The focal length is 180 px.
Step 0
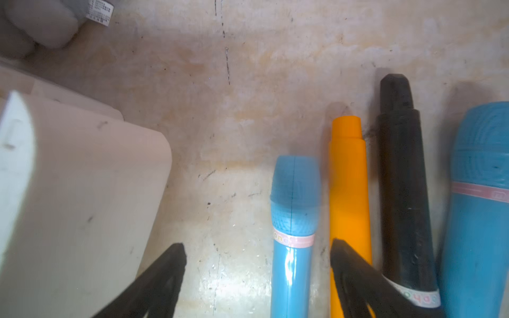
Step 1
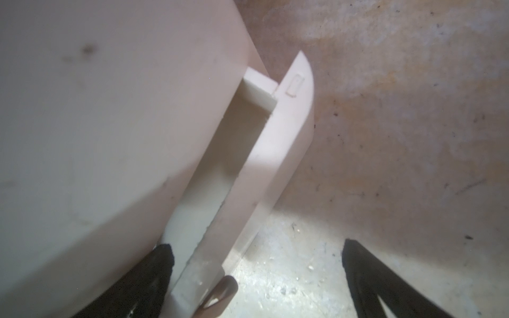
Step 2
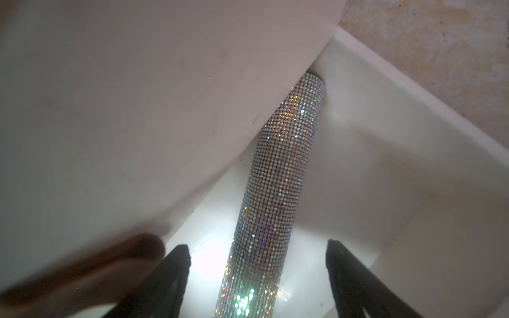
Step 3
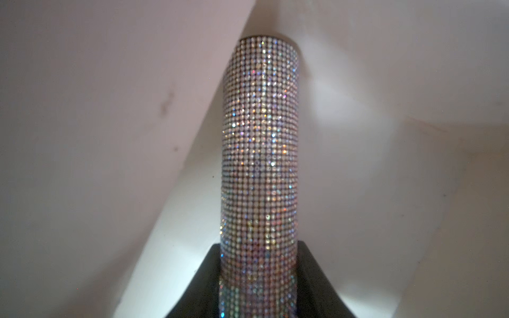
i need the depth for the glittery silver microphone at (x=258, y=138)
72 millimeters
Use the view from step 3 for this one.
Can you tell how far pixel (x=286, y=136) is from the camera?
75 millimeters
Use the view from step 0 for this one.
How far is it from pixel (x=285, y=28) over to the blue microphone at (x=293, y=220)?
192 millimeters
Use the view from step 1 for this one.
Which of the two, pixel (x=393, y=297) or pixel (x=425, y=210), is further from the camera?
Pixel (x=425, y=210)
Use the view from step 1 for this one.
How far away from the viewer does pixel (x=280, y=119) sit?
81 millimeters
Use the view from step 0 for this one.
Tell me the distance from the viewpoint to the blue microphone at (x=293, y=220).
147 millimeters
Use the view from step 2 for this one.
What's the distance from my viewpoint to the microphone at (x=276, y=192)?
122 millimeters
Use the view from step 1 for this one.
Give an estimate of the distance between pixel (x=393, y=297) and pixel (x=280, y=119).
75 millimeters
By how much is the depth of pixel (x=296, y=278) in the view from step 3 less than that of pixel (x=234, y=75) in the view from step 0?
135 millimeters
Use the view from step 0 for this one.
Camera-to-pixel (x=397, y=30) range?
185 millimeters
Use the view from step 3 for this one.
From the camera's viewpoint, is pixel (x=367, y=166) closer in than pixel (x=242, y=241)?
No
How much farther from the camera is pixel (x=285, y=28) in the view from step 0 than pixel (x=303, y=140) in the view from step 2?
74 millimeters
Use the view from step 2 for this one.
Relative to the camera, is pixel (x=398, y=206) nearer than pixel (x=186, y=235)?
Yes
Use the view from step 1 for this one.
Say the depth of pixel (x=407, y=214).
121 millimeters
